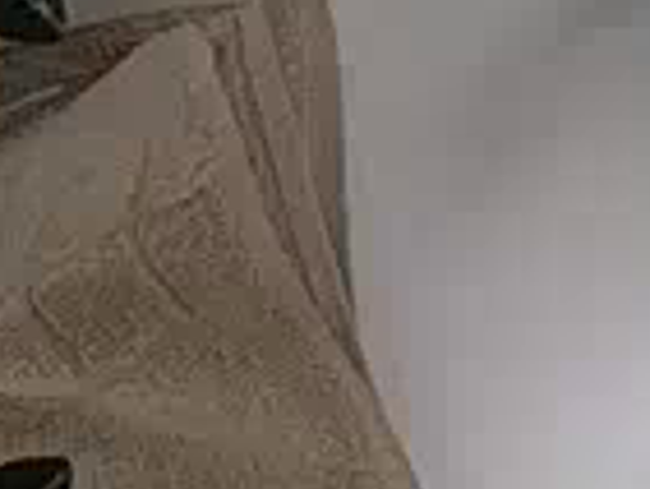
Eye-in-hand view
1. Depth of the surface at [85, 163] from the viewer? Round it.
9in.
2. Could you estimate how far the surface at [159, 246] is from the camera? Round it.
10in.
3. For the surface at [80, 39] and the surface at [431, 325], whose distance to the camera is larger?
The surface at [431, 325].
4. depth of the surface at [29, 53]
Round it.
10in.
